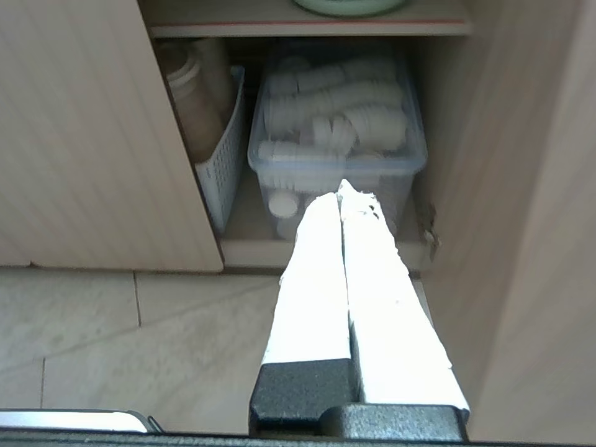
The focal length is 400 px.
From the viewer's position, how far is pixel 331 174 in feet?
2.209

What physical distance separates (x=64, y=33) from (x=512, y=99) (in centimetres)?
52.1

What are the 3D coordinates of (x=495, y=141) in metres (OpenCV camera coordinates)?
(0.239, -0.099, 0.475)

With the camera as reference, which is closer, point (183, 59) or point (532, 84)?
point (532, 84)

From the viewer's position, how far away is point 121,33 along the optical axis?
47.1 cm

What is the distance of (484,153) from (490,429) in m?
0.378

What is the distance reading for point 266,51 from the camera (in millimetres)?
965

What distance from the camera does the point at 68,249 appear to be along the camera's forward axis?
0.822 m

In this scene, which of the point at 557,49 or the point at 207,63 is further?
the point at 207,63

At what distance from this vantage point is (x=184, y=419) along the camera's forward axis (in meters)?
0.703

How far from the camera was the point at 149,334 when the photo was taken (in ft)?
2.674

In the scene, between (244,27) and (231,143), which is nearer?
(244,27)

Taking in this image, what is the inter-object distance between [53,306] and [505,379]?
0.875 metres

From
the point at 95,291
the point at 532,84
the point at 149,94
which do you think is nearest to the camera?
the point at 532,84

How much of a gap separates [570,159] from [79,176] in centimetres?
67.3

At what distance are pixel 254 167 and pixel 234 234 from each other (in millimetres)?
227

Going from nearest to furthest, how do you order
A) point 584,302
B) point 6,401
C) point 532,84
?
1. point 584,302
2. point 532,84
3. point 6,401

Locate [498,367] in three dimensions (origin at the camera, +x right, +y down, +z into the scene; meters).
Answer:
(0.257, 0.185, 0.499)

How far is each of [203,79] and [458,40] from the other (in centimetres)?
44.3

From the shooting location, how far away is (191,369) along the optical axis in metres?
0.764

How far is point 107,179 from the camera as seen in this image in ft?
2.160

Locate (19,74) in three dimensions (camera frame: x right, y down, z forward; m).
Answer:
(-0.359, -0.193, 0.519)

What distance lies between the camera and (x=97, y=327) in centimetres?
83.1
